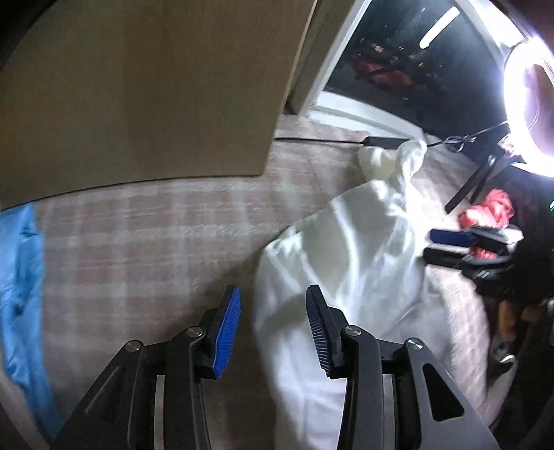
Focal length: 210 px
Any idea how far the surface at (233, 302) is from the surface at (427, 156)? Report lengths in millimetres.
435
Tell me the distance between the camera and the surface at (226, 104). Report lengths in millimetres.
107
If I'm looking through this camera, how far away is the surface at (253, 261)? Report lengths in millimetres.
154
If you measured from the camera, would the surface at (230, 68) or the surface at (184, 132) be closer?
surface at (230, 68)
